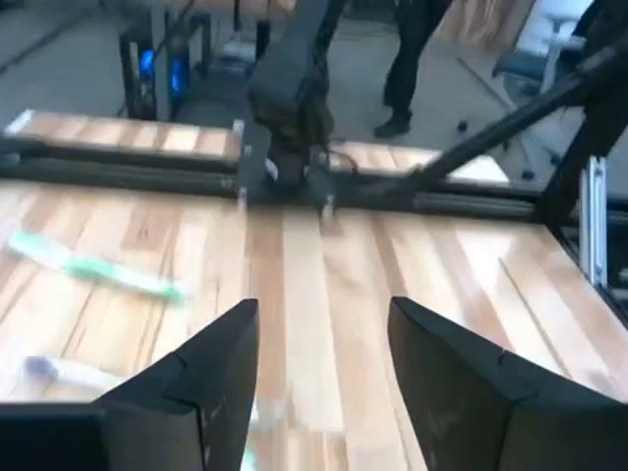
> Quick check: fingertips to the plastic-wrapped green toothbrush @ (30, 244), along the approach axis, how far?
Approximately 0.309 metres.
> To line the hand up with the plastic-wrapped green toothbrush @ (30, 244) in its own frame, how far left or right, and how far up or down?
0.280 metres to the left and 0.097 metres down.
